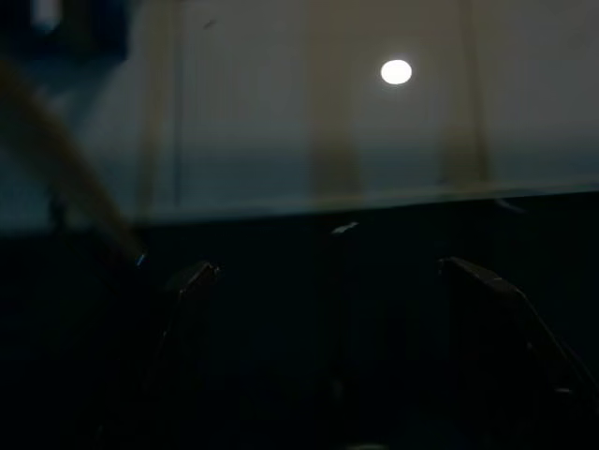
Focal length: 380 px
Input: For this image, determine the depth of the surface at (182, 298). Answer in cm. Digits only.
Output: 8.3
